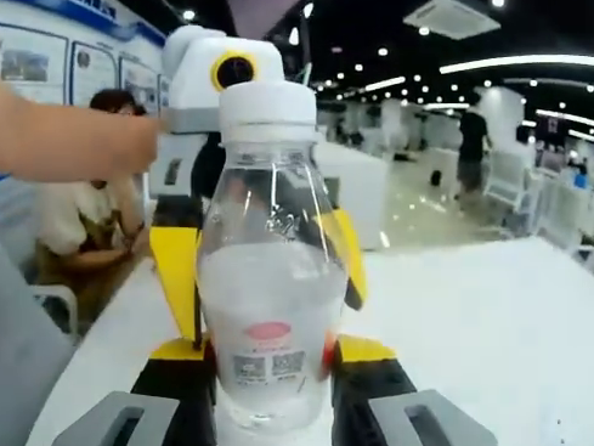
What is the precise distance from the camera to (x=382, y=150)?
4969 millimetres

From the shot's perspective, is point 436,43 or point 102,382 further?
point 436,43

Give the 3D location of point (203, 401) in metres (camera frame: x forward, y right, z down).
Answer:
(0.060, -0.026, 0.054)

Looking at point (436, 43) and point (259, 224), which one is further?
point (436, 43)

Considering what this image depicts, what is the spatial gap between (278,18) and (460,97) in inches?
208.89

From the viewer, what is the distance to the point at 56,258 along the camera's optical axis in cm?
50.4

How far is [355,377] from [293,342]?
2.6cm

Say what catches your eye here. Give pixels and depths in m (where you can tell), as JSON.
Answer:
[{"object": "bottle", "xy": [269, 291], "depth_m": 0.071}, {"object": "table", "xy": [509, 327]}]

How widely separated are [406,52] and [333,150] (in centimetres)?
323.0

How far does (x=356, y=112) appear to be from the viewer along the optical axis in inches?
187.06

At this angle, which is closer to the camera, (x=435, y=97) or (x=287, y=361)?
(x=287, y=361)

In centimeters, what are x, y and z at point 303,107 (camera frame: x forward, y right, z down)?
(7.3, 0.2, -3.5)

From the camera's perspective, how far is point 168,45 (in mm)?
127

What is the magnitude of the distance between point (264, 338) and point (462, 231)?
3.29 m

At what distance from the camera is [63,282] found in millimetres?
532

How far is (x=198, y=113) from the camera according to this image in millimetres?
135

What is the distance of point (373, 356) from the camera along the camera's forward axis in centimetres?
8.5

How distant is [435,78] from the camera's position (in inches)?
159.84
